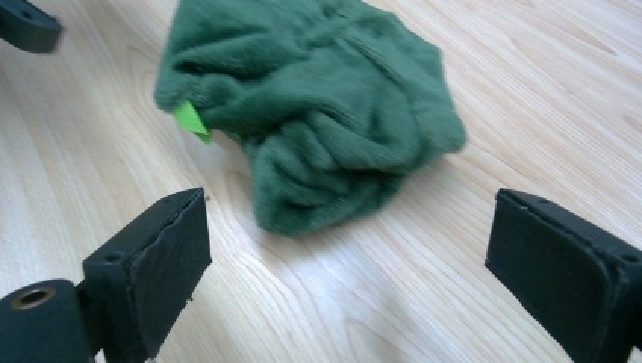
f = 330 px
**Find the distance between the spot at pixel <323, 96> and the camera. Round it.**
14 cm

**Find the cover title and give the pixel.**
Not in the image

**Is it more than 30 cm from the camera to the small bright green tag?**
No

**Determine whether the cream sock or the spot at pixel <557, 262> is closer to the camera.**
Not in view

